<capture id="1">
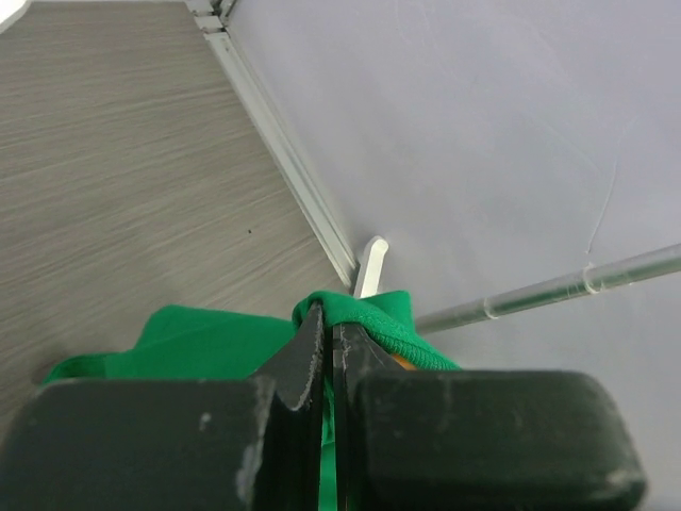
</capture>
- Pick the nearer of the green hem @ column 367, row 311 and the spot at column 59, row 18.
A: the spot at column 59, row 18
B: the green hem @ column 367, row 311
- B
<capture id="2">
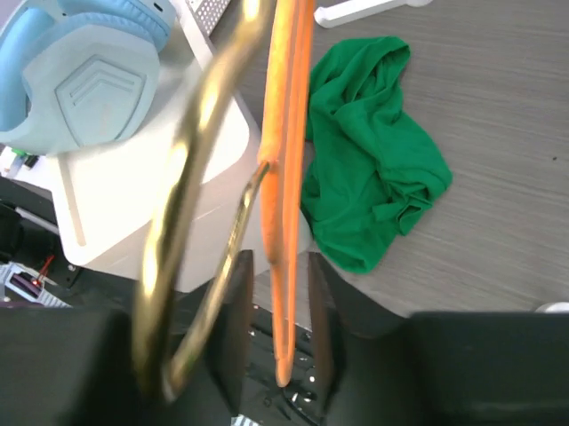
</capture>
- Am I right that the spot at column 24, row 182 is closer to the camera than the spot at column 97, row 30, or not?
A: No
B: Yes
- A
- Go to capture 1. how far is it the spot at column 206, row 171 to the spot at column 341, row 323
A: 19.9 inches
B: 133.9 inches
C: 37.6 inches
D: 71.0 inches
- A
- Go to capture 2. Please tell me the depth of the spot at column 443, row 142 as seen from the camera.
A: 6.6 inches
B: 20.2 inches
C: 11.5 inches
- B
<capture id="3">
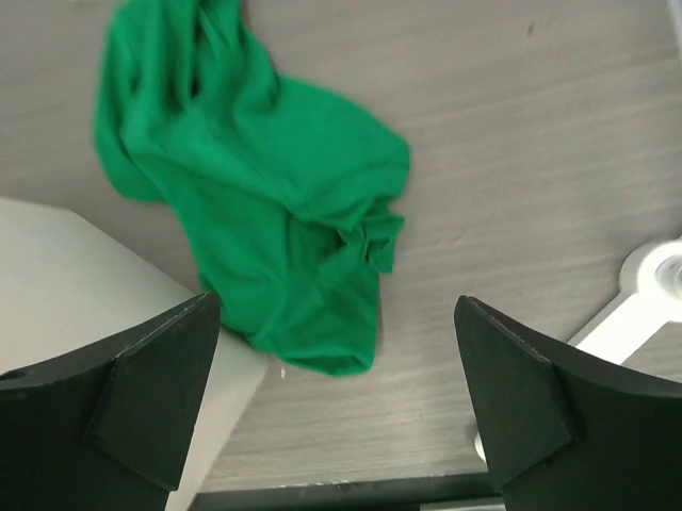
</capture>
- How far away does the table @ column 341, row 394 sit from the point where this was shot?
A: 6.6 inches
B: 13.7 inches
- B
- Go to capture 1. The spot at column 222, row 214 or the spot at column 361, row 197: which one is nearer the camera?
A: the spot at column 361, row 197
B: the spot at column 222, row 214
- B
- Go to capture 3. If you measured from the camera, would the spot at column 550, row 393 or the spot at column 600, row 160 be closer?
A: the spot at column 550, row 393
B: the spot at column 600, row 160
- A
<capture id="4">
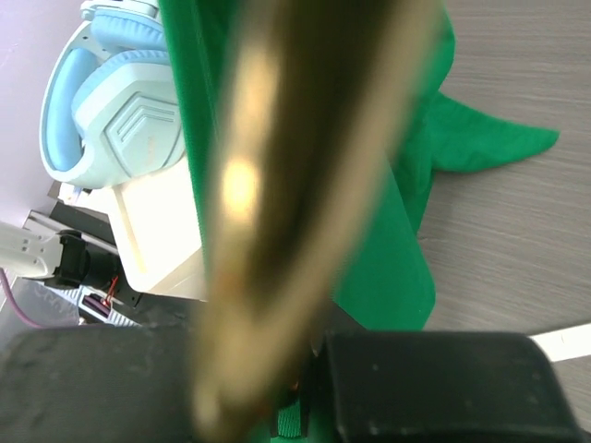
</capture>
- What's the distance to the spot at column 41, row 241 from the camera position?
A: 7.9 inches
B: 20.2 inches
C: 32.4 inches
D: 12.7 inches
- B
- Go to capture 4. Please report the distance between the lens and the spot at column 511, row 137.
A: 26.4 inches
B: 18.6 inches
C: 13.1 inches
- B
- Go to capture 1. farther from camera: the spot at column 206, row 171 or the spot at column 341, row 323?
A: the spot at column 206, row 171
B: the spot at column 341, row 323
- A
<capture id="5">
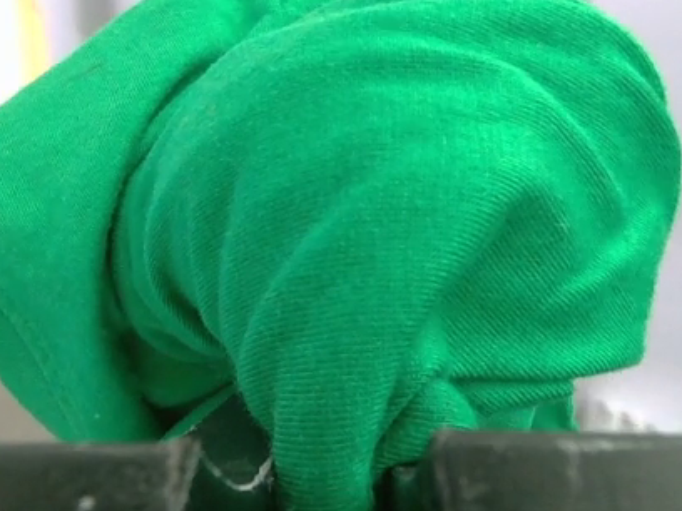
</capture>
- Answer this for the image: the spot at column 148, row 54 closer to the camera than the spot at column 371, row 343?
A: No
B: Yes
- A
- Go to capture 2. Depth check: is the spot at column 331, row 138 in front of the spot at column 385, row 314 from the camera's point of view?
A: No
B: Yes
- A
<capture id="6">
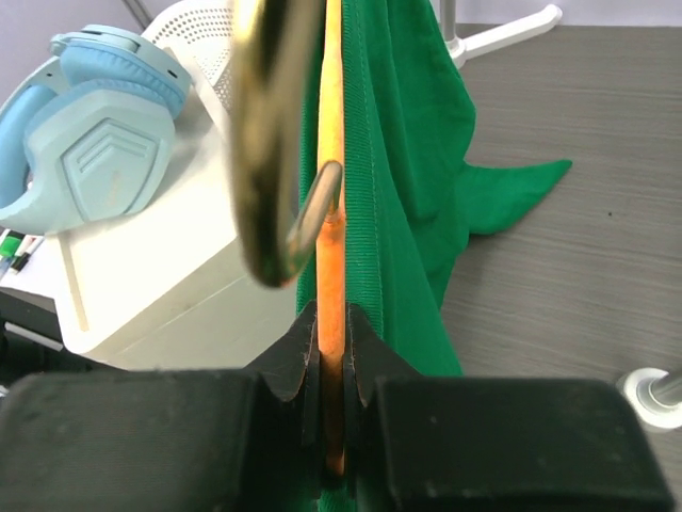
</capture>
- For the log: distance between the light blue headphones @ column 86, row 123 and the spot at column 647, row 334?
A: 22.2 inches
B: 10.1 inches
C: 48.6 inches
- A
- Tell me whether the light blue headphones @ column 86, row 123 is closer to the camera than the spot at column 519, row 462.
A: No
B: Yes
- A
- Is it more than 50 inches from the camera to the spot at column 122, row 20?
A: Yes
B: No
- B
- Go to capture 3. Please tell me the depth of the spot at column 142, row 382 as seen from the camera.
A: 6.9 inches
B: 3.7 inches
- B
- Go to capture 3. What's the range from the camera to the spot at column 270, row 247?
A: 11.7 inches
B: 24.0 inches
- A
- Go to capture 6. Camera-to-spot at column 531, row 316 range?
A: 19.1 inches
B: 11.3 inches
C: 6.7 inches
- A
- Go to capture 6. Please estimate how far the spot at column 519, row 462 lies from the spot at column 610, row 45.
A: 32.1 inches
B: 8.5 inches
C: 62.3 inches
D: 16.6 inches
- A
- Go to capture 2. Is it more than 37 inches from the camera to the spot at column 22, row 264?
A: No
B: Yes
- A
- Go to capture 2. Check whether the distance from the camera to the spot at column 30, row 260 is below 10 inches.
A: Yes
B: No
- B
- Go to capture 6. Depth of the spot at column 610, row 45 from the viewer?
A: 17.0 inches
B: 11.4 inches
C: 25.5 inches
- C
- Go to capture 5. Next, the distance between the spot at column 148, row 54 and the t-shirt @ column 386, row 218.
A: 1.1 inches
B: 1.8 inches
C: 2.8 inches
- C
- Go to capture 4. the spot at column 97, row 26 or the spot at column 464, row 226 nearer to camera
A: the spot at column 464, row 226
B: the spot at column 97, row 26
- B
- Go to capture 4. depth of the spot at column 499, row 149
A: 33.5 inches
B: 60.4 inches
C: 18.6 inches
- C
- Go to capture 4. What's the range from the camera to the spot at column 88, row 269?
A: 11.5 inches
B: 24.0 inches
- B
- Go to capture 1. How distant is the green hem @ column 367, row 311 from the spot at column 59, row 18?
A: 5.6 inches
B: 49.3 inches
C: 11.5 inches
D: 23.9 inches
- D
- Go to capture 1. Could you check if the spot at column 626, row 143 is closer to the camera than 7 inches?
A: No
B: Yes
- A
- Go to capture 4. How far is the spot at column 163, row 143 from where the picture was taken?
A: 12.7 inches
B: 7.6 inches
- A
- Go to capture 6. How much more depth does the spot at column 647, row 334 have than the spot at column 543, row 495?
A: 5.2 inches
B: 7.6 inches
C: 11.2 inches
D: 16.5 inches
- D
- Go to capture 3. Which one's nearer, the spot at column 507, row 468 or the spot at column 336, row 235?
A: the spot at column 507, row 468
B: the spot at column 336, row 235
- A
